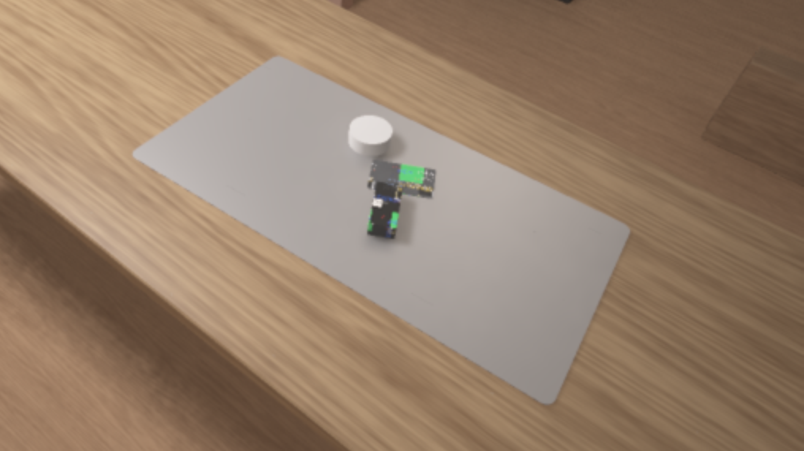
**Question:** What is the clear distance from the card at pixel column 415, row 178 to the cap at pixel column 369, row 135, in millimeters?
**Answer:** 7 mm

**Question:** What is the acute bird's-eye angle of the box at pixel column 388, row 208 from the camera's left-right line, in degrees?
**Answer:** 84 degrees

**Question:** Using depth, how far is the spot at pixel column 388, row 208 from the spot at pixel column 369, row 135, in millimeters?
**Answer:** 129 mm

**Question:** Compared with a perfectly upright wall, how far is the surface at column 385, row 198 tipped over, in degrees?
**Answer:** 90 degrees

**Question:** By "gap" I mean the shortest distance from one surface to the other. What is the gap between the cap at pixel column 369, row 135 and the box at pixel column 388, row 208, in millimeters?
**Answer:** 66 mm

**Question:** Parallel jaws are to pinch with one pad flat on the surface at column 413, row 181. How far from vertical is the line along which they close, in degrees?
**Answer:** 0 degrees

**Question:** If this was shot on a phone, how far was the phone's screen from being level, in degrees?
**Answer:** 40 degrees

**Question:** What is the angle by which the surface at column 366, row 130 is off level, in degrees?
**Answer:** 0 degrees

